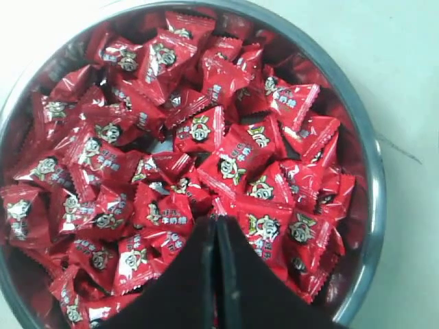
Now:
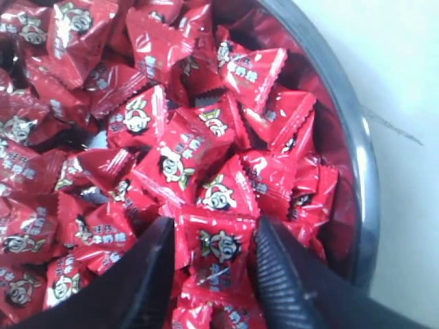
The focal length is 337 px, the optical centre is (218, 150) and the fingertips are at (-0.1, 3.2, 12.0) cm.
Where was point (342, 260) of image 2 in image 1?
[355, 249]
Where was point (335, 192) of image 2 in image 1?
[352, 195]
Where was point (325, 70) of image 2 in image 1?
[348, 102]
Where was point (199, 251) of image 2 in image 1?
[247, 230]
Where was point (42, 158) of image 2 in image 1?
[126, 156]
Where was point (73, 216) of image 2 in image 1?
[147, 202]
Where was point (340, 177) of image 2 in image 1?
[356, 183]
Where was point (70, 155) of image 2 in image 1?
[145, 155]
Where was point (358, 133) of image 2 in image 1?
[371, 150]
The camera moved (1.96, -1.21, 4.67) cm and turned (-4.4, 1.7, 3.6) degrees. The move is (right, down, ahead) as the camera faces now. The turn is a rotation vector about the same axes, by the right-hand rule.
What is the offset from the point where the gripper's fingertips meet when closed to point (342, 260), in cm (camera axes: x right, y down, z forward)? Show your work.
Same point in image 1: (355, 249)
Lens distortion: small
Without the rotation = (355, 249) rotated by (4.4, -1.7, -3.6) degrees = (346, 212)
Shift in y = 212 - 260 = -48 px
Pixels from centre = 212 - 150 = 62 px
Depth = (focal length * move down - pixels from centre * move ahead) / shift = (337 * (-1.21) - 62 * 4.67) / (-48) = (-407.77 - 289.54) / (-48) = -697.31 / (-48) = 14.5 cm
Right of the camera = (x - centre x) * depth / focal length = (342 - 218) * 14.5 / 337 = 5.3 cm
Down from the camera = (y - centre y) * depth / focal length = (260 - 150) * 14.5 / 337 = 4.7 cm
Offset = (right, down, depth) - fingertips = (5.3, 4.7, 14.5) - (-0.1, 3.2, 12.0) = (5.4, 1.5, 2.5) cm
Between the fingers? no
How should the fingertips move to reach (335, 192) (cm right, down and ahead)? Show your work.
Same point in image 1: (352, 195)
Lens distortion: small
Without the rotation = (352, 195) rotated by (4.4, -1.7, -3.6) degrees = (341, 161)
Shift in y = 161 - 192 = -31 px
Pixels from centre = 161 - 150 = 11 px
Depth = (focal length * move down - pixels from centre * move ahead) / shift = (337 * (-1.21) - 11 * 4.67) / (-31) = (-407.77 - 51.37) / (-31) = -459.14 / (-31) = 14.8 cm
Right of the camera = (x - centre x) * depth / focal length = (335 - 218) * 14.8 / 337 = 5.1 cm
Down from the camera = (y - centre y) * depth / focal length = (192 - 150) * 14.8 / 337 = 1.8 cm
Offset = (right, down, depth) - fingertips = (5.1, 1.8, 14.8) - (-0.1, 3.2, 12.0) = (5.2, -1.4, 2.8) cm
Between the fingers? no
